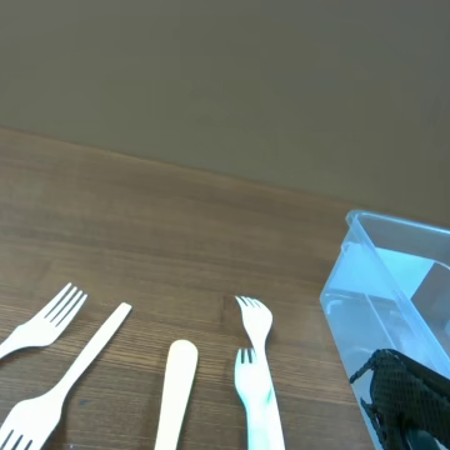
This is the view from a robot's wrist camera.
To grab the container at (423, 298), do I steer left or right? right
Would a 25 centimetres advance of the TCP along its approach vector fall short of the long white handle at (103, 335)? (Y/N) N
If you want to line up with the long white handle at (103, 335), is it a left or a right move? left
How far to go forward till I'm level with the container at (423, 298), in centimetres? Just the number. 27.0
